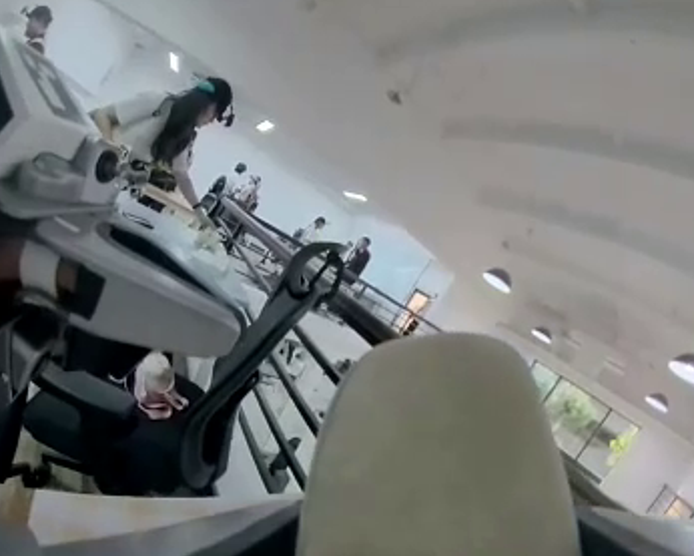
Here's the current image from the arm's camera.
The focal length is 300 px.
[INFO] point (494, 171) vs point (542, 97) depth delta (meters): 1.8
